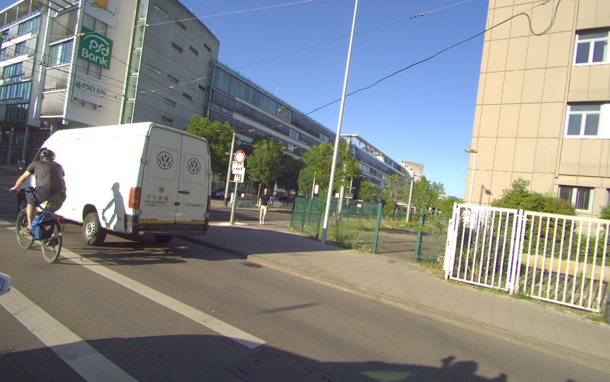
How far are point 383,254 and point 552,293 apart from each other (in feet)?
15.3

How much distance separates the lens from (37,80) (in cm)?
4602

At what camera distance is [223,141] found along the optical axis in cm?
4256

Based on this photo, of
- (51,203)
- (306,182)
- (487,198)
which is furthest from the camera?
(306,182)

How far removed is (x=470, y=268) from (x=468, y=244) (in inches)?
38.3

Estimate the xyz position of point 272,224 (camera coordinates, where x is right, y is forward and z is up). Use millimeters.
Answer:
(-1989, 18458, -1420)

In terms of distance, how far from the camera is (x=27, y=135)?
46.3m

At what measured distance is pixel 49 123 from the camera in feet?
142

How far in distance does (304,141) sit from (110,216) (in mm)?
71236

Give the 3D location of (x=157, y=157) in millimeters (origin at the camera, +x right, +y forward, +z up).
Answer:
(-2836, 5953, 772)

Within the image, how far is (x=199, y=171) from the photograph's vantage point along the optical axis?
677cm

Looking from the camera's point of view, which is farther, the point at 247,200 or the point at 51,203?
the point at 247,200

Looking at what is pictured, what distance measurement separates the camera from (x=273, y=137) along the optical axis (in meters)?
65.6

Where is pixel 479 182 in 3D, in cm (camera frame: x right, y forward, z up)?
(1257, 2280, 119)

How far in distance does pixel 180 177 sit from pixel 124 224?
135 centimetres

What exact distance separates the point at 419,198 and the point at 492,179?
2067cm

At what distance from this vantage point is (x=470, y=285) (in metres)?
7.91

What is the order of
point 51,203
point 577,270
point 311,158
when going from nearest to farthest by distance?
point 51,203
point 577,270
point 311,158

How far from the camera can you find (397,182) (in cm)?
3080

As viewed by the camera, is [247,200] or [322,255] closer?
[322,255]

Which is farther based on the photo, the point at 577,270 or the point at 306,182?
the point at 306,182

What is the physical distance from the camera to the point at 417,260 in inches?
397

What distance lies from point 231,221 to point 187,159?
10.7 meters
